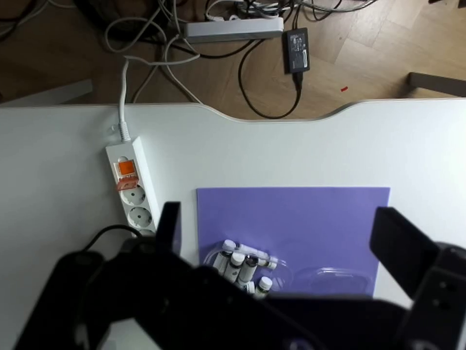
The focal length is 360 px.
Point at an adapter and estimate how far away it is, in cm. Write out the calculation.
Location: (295, 37)
Edges: (295, 29), (297, 72)
Span in pixels = sqrt((297 - 295)**2 + (72 - 29)**2) = 43 px
True span ~ 13.2 cm
Distance = focal length * true span / span in pixels = 360 * 13.2 / 43 = 110.5 cm
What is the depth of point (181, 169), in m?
0.597
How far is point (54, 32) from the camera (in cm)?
126.7
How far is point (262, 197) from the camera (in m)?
0.610
